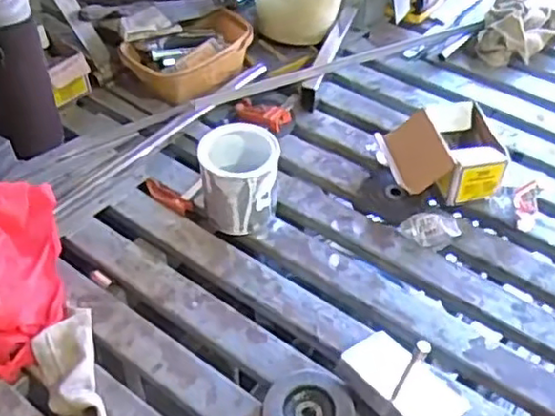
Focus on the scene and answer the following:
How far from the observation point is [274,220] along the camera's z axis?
2.897 ft

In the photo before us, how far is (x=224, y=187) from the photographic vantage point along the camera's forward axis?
798mm

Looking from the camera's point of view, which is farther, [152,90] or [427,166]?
[152,90]

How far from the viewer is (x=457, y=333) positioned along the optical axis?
76.9 cm

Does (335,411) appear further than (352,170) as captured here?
No

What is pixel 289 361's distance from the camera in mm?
734

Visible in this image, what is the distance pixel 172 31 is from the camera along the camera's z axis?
1.04 metres

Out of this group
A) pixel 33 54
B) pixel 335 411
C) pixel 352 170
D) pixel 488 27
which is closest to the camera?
pixel 335 411

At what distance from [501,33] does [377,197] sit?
424 millimetres

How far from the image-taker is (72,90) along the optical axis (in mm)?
1007

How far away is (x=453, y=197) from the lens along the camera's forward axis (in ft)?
2.92

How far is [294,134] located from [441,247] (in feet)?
0.95

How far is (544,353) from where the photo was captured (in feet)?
2.51

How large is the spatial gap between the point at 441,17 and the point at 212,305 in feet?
2.60

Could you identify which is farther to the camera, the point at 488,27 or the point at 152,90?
the point at 488,27

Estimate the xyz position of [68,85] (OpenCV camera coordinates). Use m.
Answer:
(-0.323, -0.189, 1.000)

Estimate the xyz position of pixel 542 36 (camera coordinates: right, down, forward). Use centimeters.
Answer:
(45.5, -29.4, 112.7)

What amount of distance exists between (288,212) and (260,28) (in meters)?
0.38

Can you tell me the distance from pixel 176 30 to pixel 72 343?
54.8 cm

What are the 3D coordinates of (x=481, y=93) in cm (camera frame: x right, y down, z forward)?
(34.0, -19.0, 109.4)

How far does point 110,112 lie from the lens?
1036 mm

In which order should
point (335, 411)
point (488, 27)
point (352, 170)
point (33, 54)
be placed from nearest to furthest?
point (335, 411) → point (33, 54) → point (352, 170) → point (488, 27)

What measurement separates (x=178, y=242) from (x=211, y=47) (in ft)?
1.12
